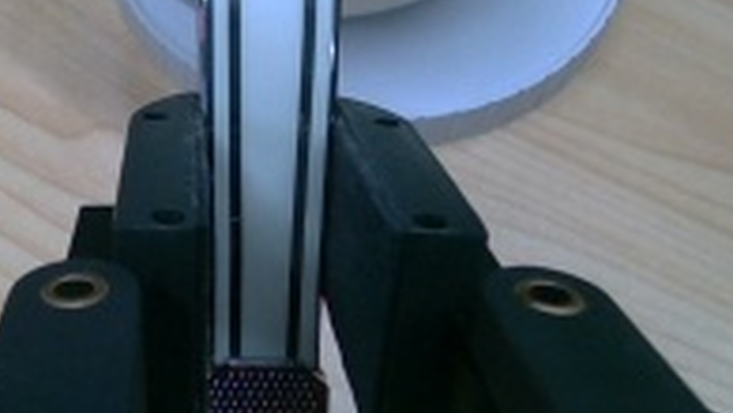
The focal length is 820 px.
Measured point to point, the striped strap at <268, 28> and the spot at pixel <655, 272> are 173 millimeters apart.
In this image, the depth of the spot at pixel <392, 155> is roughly 93 millimeters.
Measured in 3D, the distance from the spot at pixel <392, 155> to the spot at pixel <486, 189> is 151 millimeters.
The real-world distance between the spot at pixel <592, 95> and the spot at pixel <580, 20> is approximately 23 millimeters.
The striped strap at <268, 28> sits 90 millimeters from the camera.
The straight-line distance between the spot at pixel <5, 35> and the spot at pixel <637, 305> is 200 millimeters.
